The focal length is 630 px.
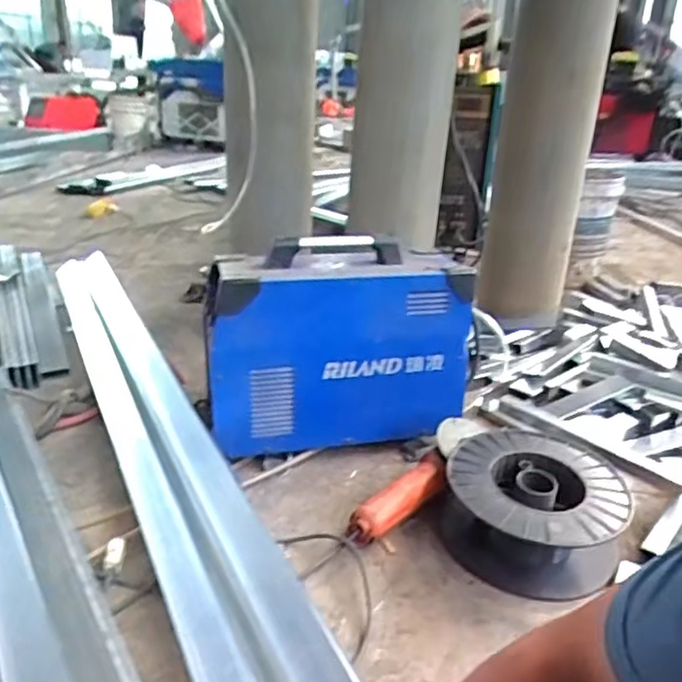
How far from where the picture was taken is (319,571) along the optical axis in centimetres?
88.6

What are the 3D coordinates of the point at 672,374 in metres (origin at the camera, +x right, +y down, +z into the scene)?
(0.759, 0.077, 1.434)

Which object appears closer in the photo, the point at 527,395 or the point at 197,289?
the point at 527,395

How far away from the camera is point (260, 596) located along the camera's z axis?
739 millimetres

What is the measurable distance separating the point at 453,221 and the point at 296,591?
1.76 meters

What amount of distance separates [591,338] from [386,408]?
2.409ft

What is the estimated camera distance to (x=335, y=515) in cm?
100.6

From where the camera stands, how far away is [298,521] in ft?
3.23

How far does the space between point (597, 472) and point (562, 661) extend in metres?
0.65

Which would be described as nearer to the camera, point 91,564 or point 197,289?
point 91,564

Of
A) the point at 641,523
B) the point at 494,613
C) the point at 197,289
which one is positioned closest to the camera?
the point at 494,613

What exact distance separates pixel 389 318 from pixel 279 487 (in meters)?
0.35

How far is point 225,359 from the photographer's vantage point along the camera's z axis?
103.4cm

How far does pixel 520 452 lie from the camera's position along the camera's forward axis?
1.01 m

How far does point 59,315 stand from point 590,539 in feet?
4.93

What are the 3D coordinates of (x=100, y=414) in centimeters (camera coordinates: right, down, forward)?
(-46.4, 14.1, 120.9)

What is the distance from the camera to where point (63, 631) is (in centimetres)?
73.8

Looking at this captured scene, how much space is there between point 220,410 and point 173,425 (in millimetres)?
90

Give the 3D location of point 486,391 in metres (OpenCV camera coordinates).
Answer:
(0.322, 0.113, 1.390)

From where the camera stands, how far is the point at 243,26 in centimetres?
131.3

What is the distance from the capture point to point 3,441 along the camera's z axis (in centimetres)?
110.9

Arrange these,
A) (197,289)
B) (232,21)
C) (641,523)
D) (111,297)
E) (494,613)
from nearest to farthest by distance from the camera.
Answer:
(494,613), (641,523), (232,21), (111,297), (197,289)

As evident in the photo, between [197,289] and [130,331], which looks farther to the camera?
[197,289]
